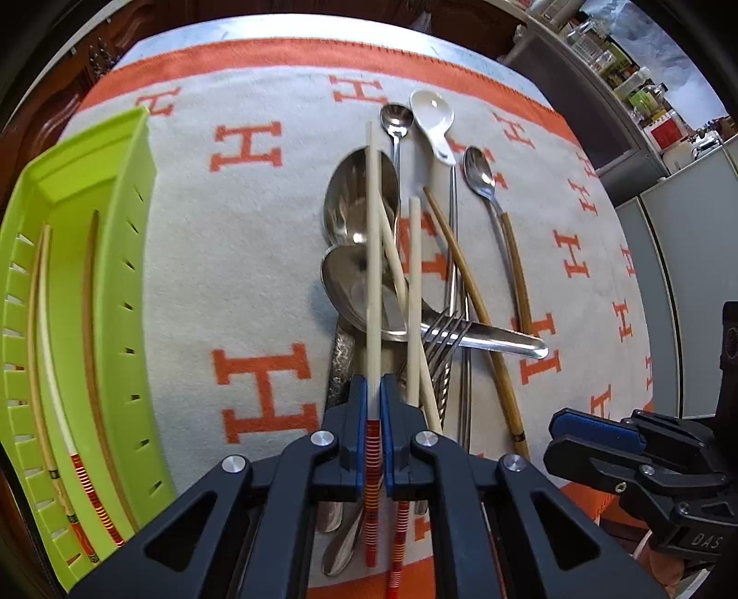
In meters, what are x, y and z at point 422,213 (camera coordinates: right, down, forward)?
(0.035, -0.062, 0.168)

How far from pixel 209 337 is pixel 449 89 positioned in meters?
0.308

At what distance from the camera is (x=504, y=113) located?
0.237m

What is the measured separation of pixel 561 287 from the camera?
193 mm

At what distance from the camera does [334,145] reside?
0.532 ft

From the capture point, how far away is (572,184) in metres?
0.244

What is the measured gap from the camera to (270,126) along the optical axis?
15.3 cm

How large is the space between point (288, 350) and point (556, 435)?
145 millimetres

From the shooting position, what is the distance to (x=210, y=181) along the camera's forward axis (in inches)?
5.32

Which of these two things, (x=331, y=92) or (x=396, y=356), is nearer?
(x=396, y=356)

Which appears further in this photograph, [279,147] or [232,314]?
[279,147]

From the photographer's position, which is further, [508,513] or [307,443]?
[307,443]

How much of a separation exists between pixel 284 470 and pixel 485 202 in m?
0.206

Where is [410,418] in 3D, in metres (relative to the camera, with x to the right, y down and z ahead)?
(0.014, 0.035, 0.090)

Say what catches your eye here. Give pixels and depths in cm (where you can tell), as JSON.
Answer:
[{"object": "fork", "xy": [443, 331], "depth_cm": 14.2}, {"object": "wood-handled spoon", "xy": [480, 173], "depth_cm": 18.3}, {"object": "white ceramic spoon", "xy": [431, 117], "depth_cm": 18.4}, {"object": "H-patterned blanket", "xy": [258, 258], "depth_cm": 13.5}, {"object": "lime green slotted tray", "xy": [125, 239]}]

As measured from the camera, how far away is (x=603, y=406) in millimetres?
186

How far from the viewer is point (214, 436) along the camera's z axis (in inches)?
4.38

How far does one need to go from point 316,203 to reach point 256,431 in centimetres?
12.4
